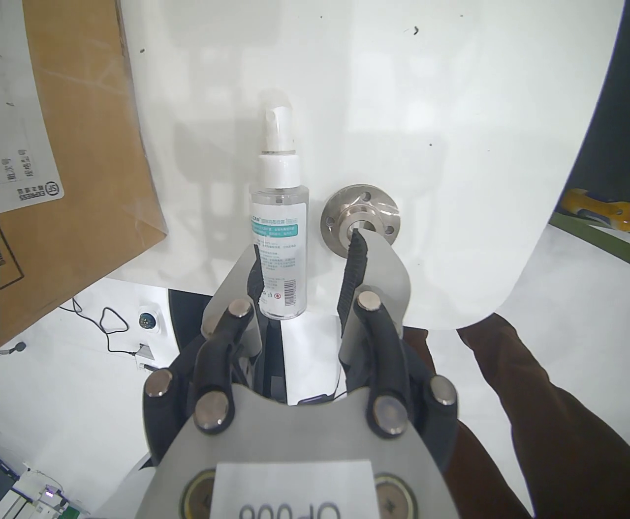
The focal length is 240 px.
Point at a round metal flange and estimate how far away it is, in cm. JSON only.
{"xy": [361, 220], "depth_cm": 15.5}
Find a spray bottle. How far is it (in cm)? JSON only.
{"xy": [279, 231], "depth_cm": 14.5}
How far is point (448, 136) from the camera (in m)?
0.140
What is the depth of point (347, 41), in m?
0.129
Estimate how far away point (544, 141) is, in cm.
13.1
